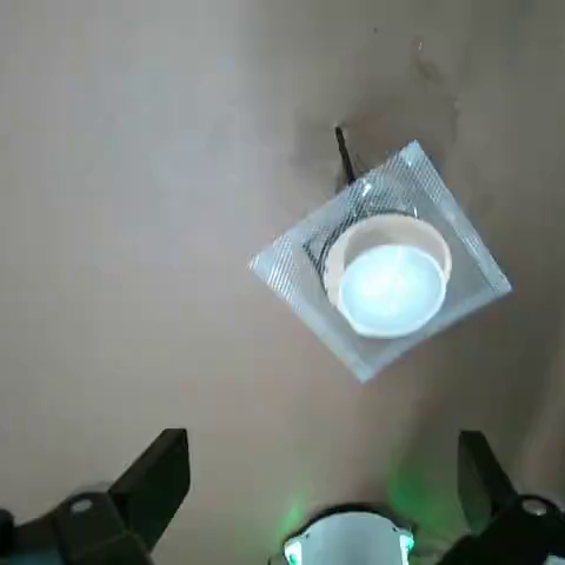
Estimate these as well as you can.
**How far does the arm still need to advance before the fingertips are even with the crucible located at (386, 284)? (Unit: centimetres) Just the number.**
11.8

**By how much, and which way, is the crucible located at (386, 284) off to the side of the gripper? (Unit: centimetres) Just the number. Count right as positive.**
+2.7

